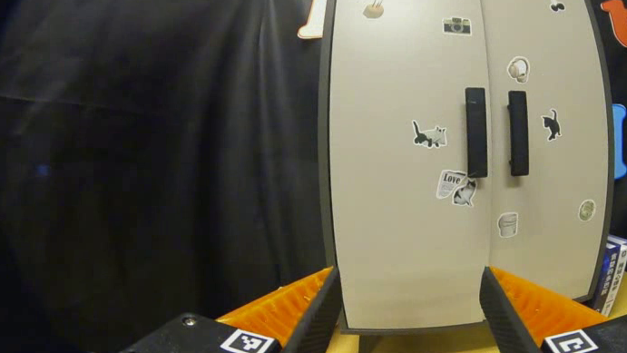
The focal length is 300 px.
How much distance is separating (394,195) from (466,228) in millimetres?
125

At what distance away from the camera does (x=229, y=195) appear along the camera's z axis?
2.812 ft

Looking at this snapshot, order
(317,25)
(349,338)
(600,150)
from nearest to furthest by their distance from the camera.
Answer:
(600,150) < (349,338) < (317,25)

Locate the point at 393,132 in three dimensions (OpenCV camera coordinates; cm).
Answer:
(11.0, -6.9, 38.8)

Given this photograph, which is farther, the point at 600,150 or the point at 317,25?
the point at 317,25

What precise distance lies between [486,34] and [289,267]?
0.955 metres

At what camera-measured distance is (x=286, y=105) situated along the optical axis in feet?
3.023

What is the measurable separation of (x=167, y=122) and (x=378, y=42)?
0.515m

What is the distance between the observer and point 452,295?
40.0 centimetres

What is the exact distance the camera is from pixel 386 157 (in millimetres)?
395

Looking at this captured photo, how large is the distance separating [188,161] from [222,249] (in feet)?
0.982

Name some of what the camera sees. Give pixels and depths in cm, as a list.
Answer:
- beige shoe cabinet [413, 177]: 38.8 cm
- small box [612, 273]: 32.0 cm

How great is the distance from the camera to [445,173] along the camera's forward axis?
377 mm

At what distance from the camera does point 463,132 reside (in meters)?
0.363

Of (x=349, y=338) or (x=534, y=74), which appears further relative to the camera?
(x=349, y=338)

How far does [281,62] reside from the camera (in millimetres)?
910

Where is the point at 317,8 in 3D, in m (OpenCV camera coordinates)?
(-0.034, -0.644, 0.854)

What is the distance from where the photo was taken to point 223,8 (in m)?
0.732
